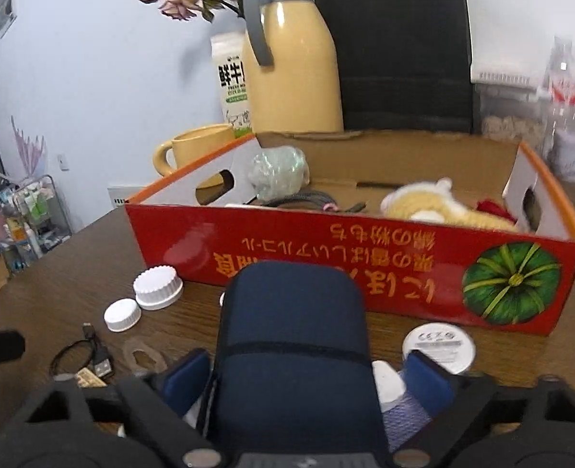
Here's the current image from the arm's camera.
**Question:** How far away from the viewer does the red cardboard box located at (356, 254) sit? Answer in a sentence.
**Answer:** I'd say 20.2 centimeters.

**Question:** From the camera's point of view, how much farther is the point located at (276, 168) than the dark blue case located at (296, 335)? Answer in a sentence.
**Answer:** Depth difference is 25.6 centimeters.

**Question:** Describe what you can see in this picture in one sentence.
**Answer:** A cardboard box with Japanese writing on its side sits on a dark table with assorted items in it, small white caps and other bits lie around it, and a dark gripper is in the foreground.

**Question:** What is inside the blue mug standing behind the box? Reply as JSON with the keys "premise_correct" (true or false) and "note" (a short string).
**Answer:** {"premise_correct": false, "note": "The mug behind the box is yellow, not blue, and its contents can't be seen from here."}

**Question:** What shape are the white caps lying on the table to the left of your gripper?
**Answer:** Round, like short discs

